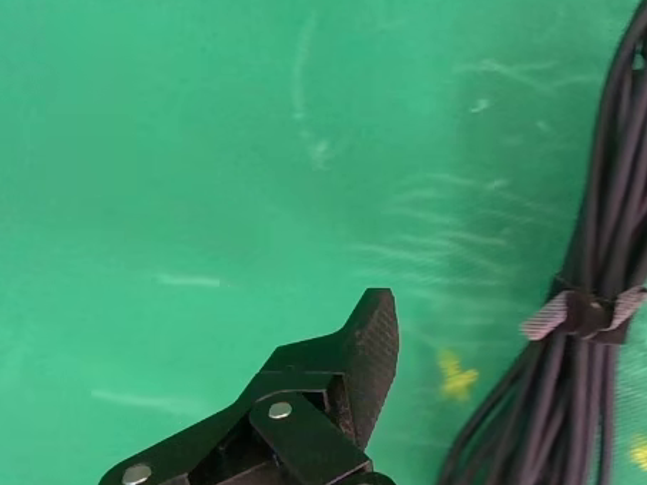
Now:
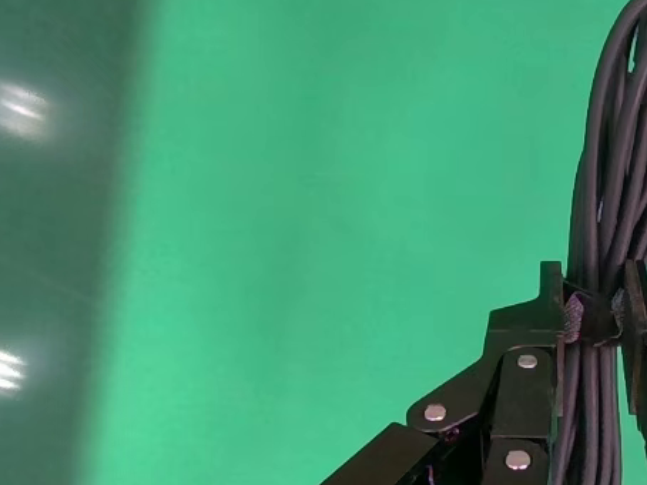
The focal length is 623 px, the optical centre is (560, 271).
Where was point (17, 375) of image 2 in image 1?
out of view
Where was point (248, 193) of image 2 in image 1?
out of view
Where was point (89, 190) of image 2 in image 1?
out of view
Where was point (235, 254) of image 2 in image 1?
out of view
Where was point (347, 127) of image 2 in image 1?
out of view
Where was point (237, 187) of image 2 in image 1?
out of view
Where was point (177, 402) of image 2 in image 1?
out of view
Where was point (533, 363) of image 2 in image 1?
on the gripper
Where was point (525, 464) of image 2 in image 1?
on the gripper
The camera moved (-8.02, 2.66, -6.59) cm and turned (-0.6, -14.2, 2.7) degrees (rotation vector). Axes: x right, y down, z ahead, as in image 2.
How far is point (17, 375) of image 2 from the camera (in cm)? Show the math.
Same point in image 1: out of view, so can't triangulate
Depth by eye ≈ 37.8 cm
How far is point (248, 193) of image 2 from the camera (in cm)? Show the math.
Same point in image 1: out of view, so can't triangulate
Depth by eye ≈ 31.4 cm
